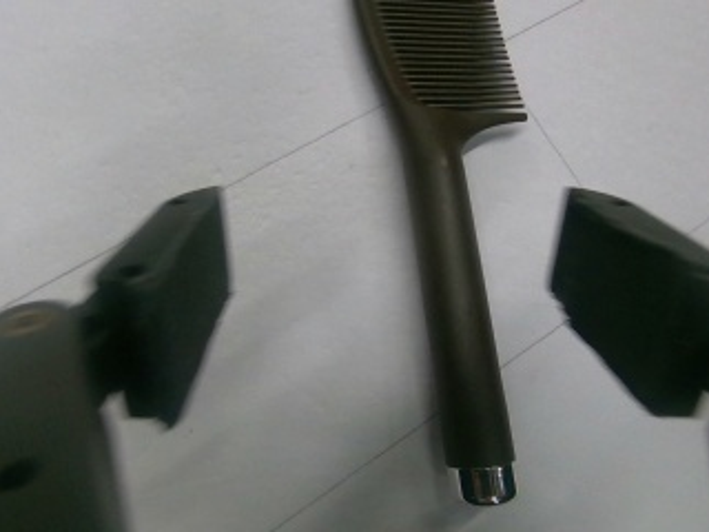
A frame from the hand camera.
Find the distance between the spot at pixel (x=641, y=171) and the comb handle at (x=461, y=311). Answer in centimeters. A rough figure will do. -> Roughly 9 centimetres.
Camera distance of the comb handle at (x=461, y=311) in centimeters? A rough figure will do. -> Roughly 14 centimetres.
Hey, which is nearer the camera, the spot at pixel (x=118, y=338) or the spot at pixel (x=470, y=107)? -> The spot at pixel (x=118, y=338).
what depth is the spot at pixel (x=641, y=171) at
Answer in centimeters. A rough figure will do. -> Roughly 17 centimetres.
